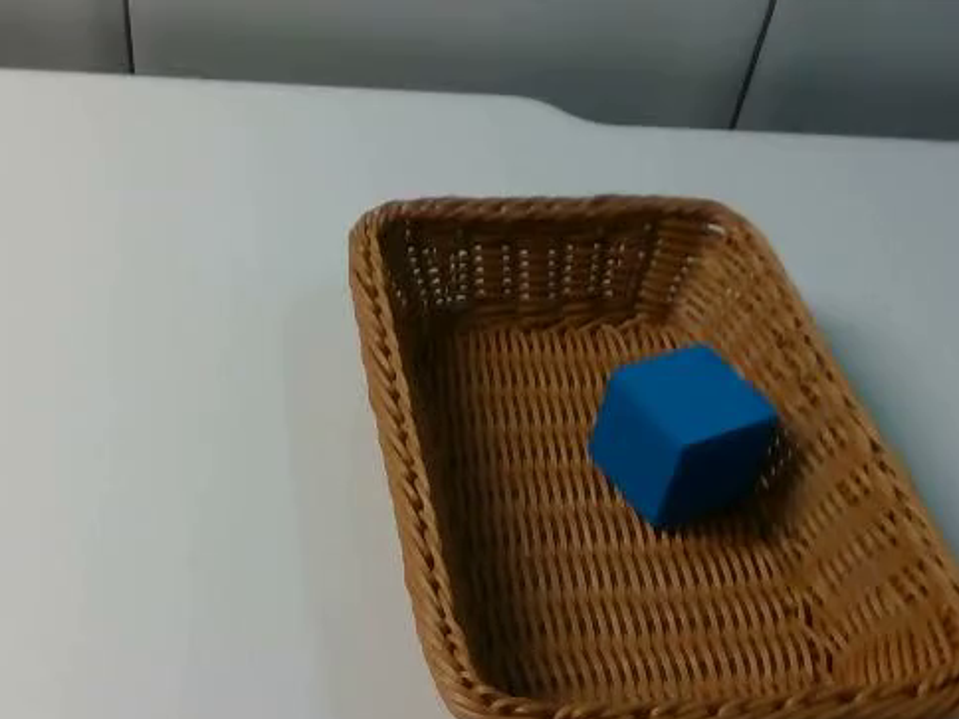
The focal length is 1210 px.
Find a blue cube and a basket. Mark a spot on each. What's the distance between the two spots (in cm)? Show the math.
Blue cube: pixel (684, 430), depth ≈ 49.0 cm
Basket: pixel (599, 642), depth ≈ 48.3 cm
Gap in the image plane ≈ 9.2 cm
Depth gap = 49.0 - 48.3 = 0.7 cm
Distance = sqrt(gap in the image plane^2 + depth gap^2) = sqrt(9.2^2 + 0.7^2) = 9.2 cm
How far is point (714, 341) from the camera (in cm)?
59.1
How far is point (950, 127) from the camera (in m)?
0.86
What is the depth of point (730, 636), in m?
0.49
